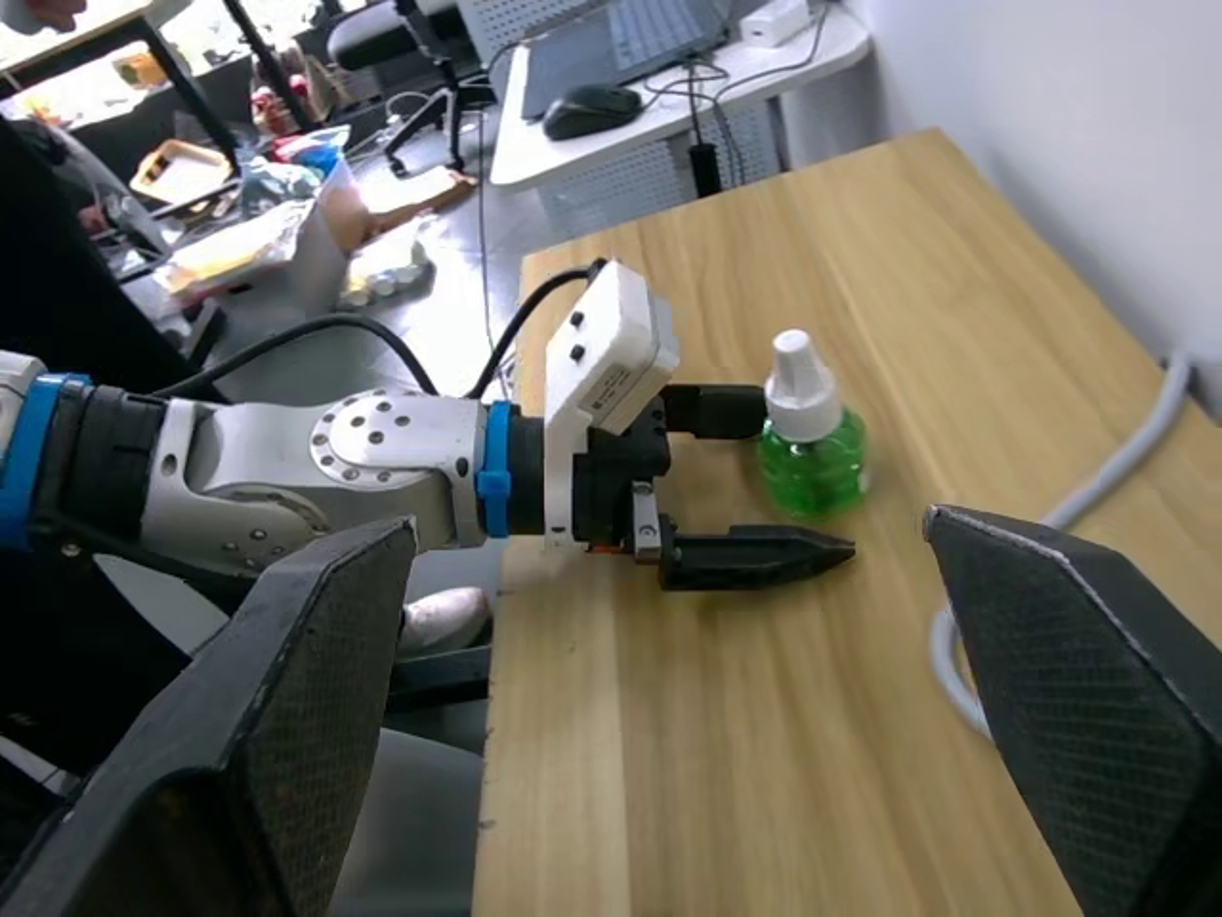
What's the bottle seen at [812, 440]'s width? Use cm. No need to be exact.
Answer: Best guess: 4 cm.
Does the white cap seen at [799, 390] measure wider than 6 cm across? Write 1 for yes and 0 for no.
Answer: 0
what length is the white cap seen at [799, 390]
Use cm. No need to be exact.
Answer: 4 cm or so.
